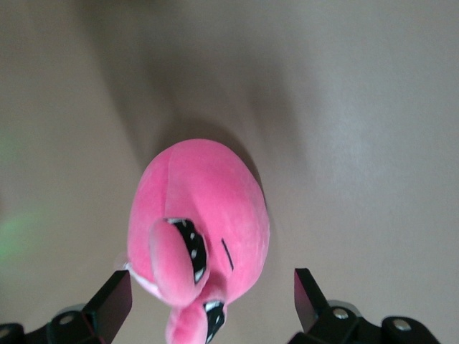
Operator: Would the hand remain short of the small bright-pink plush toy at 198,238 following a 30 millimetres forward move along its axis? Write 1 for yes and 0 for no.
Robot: 1
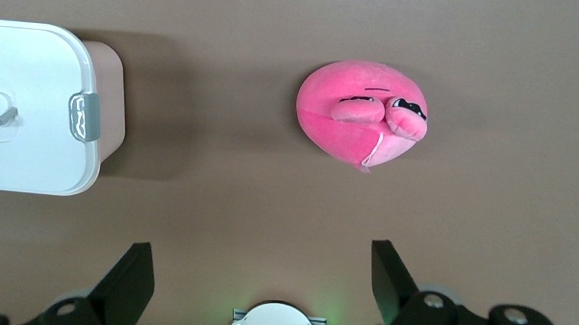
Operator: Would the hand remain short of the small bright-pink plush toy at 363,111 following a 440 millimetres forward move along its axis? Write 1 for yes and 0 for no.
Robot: 0
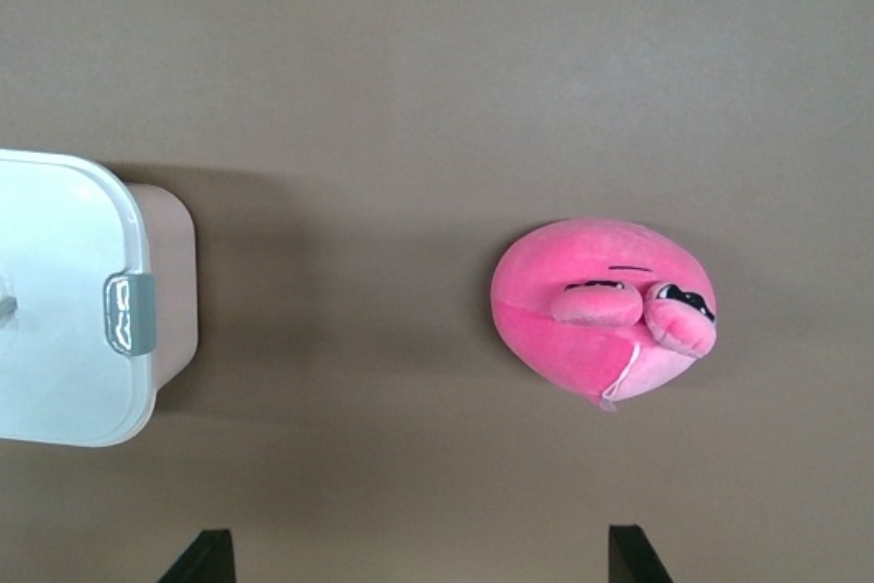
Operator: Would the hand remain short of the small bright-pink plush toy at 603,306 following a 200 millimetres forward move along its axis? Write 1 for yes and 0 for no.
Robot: 1
